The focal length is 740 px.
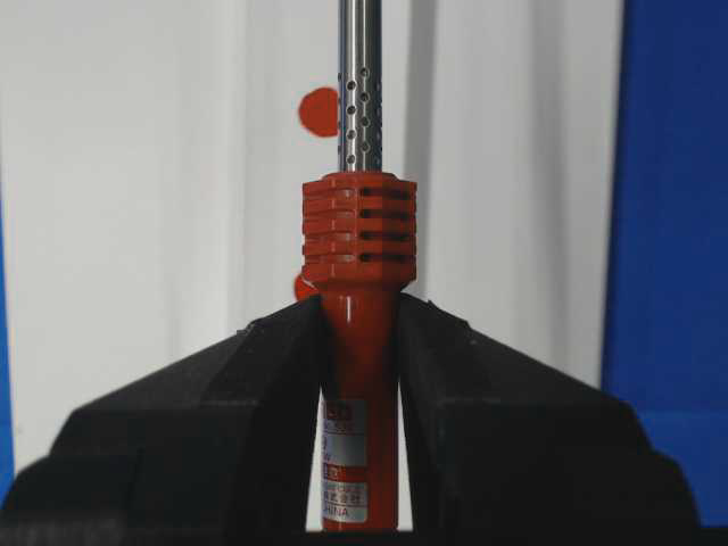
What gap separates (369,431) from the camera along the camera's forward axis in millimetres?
149

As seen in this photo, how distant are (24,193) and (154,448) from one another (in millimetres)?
222

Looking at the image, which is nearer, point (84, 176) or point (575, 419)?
point (575, 419)

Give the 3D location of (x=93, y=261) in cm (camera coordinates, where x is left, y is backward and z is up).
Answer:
(9.7, -27.1, 0.8)

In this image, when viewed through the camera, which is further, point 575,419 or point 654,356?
point 654,356

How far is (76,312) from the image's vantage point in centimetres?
27.3

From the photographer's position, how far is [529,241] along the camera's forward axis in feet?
0.91

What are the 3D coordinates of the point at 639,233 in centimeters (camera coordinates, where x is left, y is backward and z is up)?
(-10.8, -28.8, 1.9)

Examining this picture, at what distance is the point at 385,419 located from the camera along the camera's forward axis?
0.15 metres

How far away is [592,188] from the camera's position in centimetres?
27.8

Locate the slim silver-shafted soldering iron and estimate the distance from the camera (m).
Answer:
(358, 239), 0.146 m

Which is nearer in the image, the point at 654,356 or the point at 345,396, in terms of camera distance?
the point at 345,396

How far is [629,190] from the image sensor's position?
285 millimetres

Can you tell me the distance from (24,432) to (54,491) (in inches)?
9.18

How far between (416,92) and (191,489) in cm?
21.9

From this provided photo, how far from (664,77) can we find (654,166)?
0.03 metres

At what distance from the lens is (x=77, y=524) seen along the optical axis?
66 mm

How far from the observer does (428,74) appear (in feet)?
0.88
